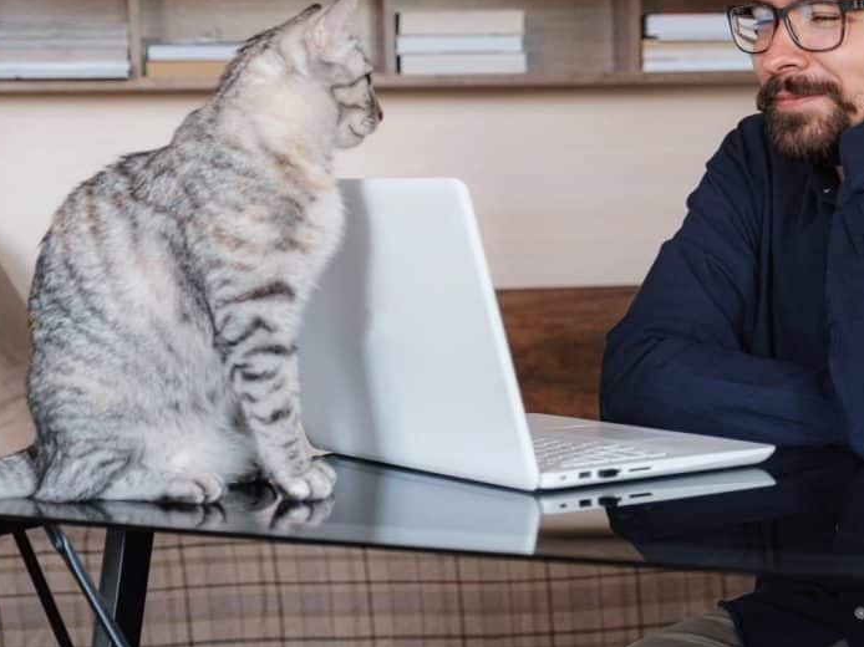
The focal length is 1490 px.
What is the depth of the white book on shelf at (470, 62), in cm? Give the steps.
Edge pixels: (398, 66), (527, 63)
Real size ~ 24.9 cm
Apparent size = sqrt((527 - 398)**2 + (66 - 63)**2) = 129 px
Depth = focal length * real size / apparent size = 1490 * 24.9 / 129 = 287.6 cm
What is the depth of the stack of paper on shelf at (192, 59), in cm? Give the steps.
Edge pixels: (144, 56), (234, 56)
Real size ~ 16.9 cm
Apparent size = 234 - 144 = 90 px
Depth = focal length * real size / apparent size = 1490 * 16.9 / 90 = 279.8 cm
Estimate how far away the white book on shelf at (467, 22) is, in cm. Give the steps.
Edge pixels: (395, 23), (525, 20)
Real size ~ 25.3 cm
Apparent size = sqrt((525 - 395)**2 + (23 - 20)**2) = 130 px
Depth = focal length * real size / apparent size = 1490 * 25.3 / 130 = 290.0 cm
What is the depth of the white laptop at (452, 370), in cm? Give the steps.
Edge pixels: (298, 352), (772, 448)
Real size ~ 37.7 cm
Apparent size = sqrt((772 - 298)**2 + (448 - 352)**2) = 484 px
Depth = focal length * real size / apparent size = 1490 * 37.7 / 484 = 116.1 cm
